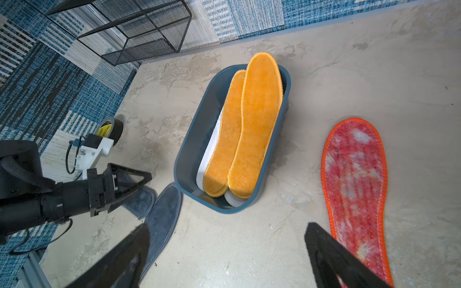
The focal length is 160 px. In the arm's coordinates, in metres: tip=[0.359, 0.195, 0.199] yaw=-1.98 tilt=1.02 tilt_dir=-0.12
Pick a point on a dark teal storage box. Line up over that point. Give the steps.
Dark teal storage box: pixel (190, 139)
Spot straight below the gripper: (280, 236)
Offset right in the image ≈ -0.139 m
Offset up in the image ≈ 0.153 m
Image right, in the arm's axes = (cos(yaw), sin(yaw)) = (cos(-1.98), sin(-1.98)) = (-0.398, -0.917)
Image up, in the arm's axes = (-sin(yaw), cos(yaw)) = (0.917, -0.398)
Move = offset right × image right + offset up × image up = -0.139 × (-0.398, -0.917) + 0.153 × (0.917, -0.398) = (0.196, 0.067) m
New position = tip + move = (0.359, 0.195) + (0.196, 0.067) = (0.555, 0.262) m
Distance to move = √(0.196² + 0.067²) = 0.207 m
Already lined up (within 0.02 m)? 0.207 ≥ 0.02, so no
